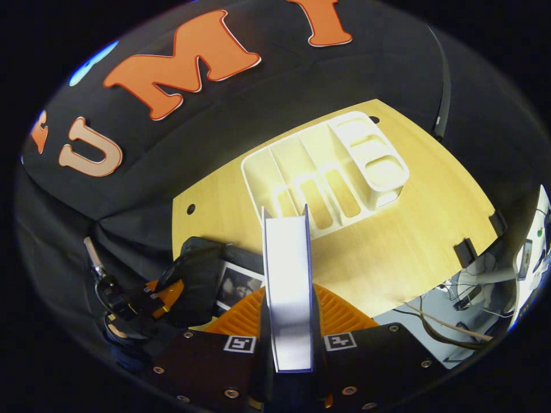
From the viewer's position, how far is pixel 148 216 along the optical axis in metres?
0.859

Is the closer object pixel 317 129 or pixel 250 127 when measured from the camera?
pixel 317 129

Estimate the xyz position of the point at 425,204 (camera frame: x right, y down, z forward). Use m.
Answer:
(0.399, -0.010, 0.374)

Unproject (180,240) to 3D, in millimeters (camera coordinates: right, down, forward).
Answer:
(-405, 161, 700)

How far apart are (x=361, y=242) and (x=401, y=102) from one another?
2.463 feet

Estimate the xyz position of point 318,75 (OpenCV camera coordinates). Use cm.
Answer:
(12.6, -45.8, 41.9)

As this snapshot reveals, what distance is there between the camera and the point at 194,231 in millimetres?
685

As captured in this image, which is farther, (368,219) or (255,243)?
(255,243)

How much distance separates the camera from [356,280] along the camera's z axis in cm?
38.8

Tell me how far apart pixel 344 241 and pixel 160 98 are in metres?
0.663

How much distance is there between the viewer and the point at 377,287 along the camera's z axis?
1.166ft

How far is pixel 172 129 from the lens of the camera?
1.543ft

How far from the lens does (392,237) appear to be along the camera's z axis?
390 millimetres

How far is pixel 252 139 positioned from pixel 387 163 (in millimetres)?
490

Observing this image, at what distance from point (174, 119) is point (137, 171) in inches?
11.73

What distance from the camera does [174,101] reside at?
0.375 metres

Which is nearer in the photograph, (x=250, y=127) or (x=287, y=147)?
(x=287, y=147)

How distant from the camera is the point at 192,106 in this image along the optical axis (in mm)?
422

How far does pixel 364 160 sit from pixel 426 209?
0.239m

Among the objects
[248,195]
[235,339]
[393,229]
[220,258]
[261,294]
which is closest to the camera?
[235,339]

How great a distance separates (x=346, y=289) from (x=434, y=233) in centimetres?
28.5

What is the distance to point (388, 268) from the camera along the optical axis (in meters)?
0.364

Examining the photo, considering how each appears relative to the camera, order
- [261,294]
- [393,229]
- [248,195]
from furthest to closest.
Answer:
[248,195], [393,229], [261,294]
